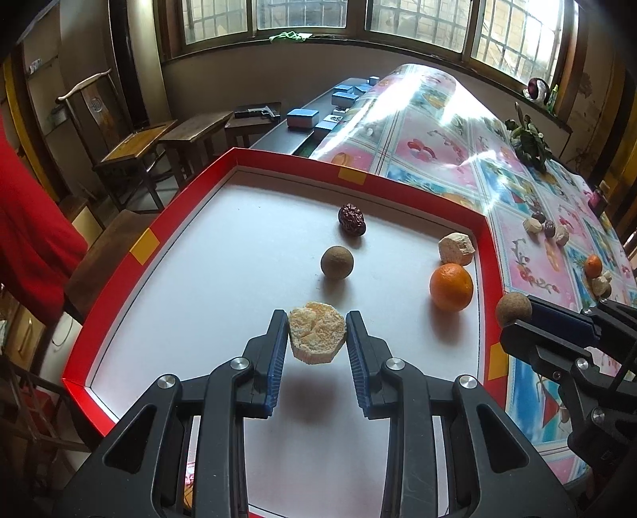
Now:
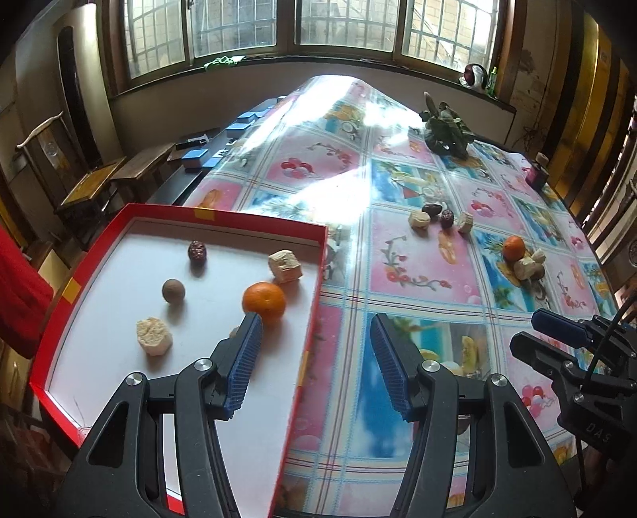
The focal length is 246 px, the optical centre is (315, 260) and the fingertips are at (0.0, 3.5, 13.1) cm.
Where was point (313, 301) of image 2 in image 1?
[480, 290]
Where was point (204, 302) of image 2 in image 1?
[371, 279]
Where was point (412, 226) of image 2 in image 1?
[527, 230]
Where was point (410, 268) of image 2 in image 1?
[533, 269]
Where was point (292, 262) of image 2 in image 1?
[470, 247]
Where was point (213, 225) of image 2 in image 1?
[356, 190]
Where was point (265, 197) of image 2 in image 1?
[398, 172]
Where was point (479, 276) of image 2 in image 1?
[573, 286]
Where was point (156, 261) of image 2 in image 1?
[281, 220]
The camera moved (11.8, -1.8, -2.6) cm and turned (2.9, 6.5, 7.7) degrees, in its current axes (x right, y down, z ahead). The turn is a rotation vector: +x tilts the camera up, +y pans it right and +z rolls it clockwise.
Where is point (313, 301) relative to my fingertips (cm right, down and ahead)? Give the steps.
Same point in image 1: (480, 290)
Lens distortion: too large to triangulate
Depth ≈ 19.9 cm
Right of the camera = (x − centre x) × depth ÷ focal length = (313 − 315) × 19.9 ÷ 246 = -0.2 cm
Down from the camera = (y − centre y) × depth ÷ focal length = (301 − 260) × 19.9 ÷ 246 = 3.3 cm
From the fingertips = (right, down, depth) − fingertips = (-0.2, 3.3, 19.9) − (0.0, 3.5, 13.1) = (-0.2, -0.2, 6.8) cm
Between the fingers? no
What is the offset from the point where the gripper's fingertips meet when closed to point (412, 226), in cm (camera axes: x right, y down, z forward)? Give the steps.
Same point in image 1: (527, 230)
Lens distortion: too large to triangulate
Depth ≈ 28.2 cm
Right of the camera ≈ 11.8 cm
Down from the camera ≈ -4.2 cm
From the fingertips = (right, down, depth) − fingertips = (11.8, -4.2, 28.2) − (0.0, 3.5, 13.1) = (11.8, -7.7, 15.1) cm
Between the fingers? no
